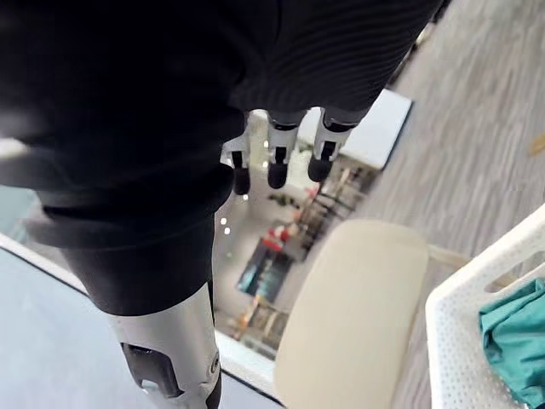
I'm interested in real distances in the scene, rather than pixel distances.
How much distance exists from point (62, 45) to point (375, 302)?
51.6 centimetres

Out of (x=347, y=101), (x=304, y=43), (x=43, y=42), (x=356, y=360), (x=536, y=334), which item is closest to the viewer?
(x=43, y=42)

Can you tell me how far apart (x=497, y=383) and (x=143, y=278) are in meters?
0.495

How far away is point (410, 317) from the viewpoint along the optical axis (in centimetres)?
44.3

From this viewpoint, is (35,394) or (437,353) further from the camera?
(35,394)

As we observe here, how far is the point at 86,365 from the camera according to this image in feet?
1.754

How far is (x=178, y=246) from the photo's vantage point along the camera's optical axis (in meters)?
0.068

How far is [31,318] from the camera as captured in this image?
0.583 meters

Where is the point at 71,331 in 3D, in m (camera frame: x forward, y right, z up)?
(0.562, -0.425, -0.256)

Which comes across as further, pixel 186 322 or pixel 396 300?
pixel 396 300

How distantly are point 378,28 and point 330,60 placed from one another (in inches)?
0.47

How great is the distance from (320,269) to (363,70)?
486mm

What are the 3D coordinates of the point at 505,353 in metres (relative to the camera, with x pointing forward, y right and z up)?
(0.327, 0.311, -0.180)

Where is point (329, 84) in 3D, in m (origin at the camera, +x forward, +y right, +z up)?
(0.075, 0.019, 0.037)

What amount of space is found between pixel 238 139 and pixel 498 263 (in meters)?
0.406

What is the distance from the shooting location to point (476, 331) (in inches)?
15.41

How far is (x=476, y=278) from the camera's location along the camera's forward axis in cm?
36.9

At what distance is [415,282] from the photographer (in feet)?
1.495

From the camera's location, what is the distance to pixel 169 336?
0.078 meters

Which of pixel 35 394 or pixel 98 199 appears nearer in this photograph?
pixel 98 199

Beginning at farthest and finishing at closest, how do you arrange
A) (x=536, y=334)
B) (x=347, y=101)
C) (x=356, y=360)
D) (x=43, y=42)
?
(x=356, y=360) > (x=536, y=334) > (x=347, y=101) > (x=43, y=42)

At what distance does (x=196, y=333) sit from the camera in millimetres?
85
